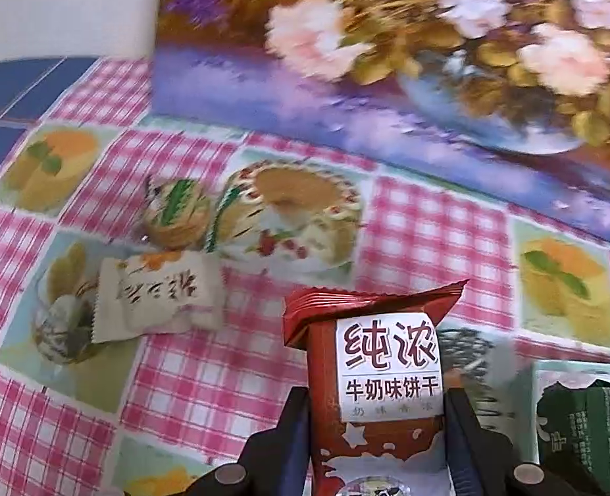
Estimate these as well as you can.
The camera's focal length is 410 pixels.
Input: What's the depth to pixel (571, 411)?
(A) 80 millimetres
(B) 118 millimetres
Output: B
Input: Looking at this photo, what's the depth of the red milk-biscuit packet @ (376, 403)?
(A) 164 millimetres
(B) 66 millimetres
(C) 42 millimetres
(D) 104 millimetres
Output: D
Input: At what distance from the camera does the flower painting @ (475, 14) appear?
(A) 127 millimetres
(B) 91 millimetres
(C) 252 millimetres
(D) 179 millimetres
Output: C
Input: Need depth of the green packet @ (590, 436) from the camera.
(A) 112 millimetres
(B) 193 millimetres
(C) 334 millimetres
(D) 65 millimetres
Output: A
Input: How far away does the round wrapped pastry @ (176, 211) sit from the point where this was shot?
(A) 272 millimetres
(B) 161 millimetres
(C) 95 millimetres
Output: A
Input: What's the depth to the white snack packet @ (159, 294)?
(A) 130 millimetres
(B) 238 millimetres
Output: B
